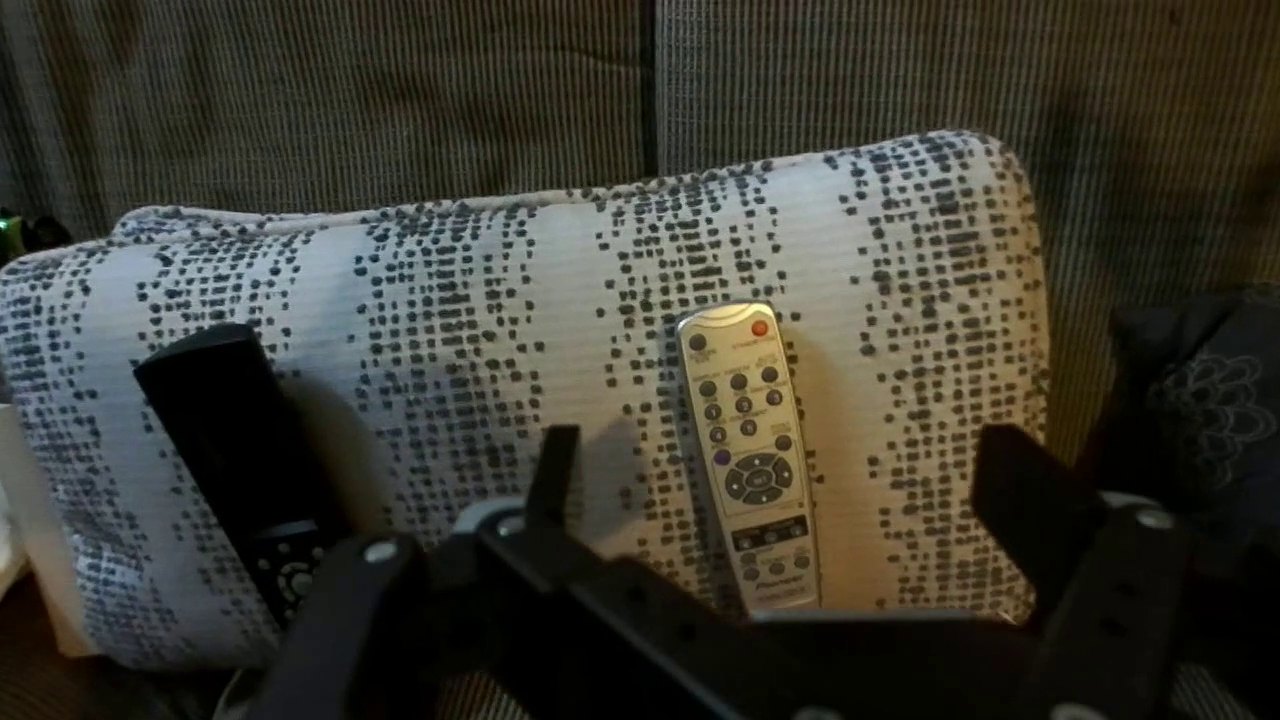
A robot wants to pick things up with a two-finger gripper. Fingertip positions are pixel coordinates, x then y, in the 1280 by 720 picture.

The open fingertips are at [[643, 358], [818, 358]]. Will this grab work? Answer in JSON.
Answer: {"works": true}

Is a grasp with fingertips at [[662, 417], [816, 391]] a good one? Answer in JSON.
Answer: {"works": true}

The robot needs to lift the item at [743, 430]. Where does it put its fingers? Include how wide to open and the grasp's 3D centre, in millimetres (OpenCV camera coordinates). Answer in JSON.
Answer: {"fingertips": [[678, 464], [822, 435]], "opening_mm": 67, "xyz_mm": [48, 39, 336]}

